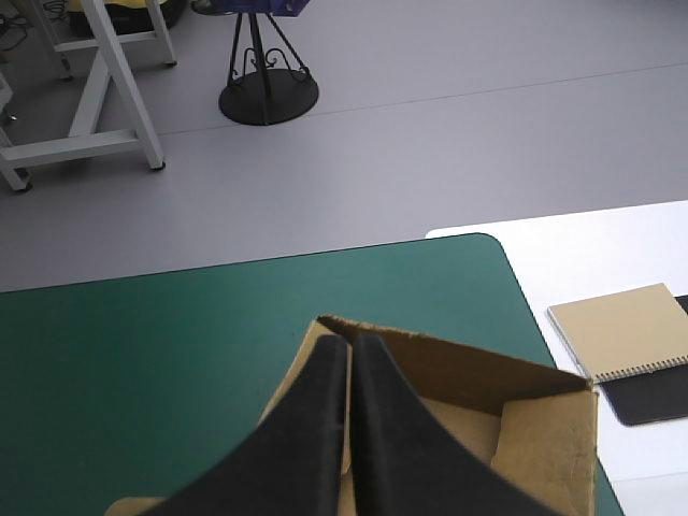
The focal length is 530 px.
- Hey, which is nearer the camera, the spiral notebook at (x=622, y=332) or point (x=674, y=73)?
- It's the spiral notebook at (x=622, y=332).
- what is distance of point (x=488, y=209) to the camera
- 1.79 m, roughly.
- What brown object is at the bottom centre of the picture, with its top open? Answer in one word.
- Box
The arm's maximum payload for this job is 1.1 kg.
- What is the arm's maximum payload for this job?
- 1.1 kg
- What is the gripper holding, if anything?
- Nothing visible
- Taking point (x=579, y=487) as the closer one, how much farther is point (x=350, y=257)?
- Around 0.33 m, I think.
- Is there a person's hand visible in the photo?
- No, there is no person's hand visible.
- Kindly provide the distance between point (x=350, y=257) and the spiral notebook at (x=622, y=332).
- My estimate is 0.39 m.
